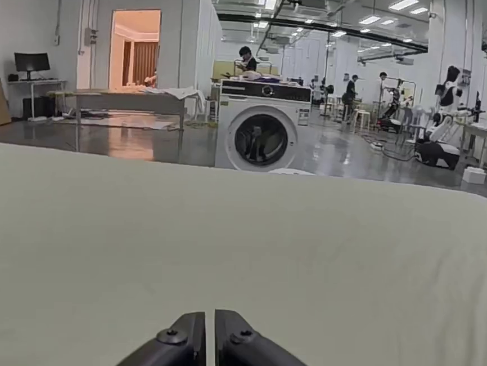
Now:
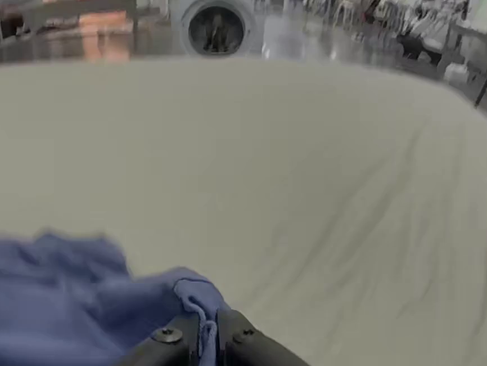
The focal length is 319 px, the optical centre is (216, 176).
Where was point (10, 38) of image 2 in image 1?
[41, 117]
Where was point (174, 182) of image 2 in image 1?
[338, 308]
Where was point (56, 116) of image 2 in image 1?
[171, 226]
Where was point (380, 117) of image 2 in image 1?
[459, 236]
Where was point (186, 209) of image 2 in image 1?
[363, 333]
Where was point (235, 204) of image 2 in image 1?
[398, 325]
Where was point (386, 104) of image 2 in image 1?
[457, 222]
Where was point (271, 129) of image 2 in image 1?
[388, 253]
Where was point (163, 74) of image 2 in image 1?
[257, 190]
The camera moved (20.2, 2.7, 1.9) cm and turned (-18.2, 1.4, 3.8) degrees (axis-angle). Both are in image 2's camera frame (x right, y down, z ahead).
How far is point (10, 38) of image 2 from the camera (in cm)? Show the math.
Same point in image 1: (41, 117)
Lens distortion: too large to triangulate
Depth: about 477.0 cm
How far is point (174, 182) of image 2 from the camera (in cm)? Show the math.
Same point in image 1: (338, 308)
Lens distortion: too large to triangulate
Depth: about 38.1 cm
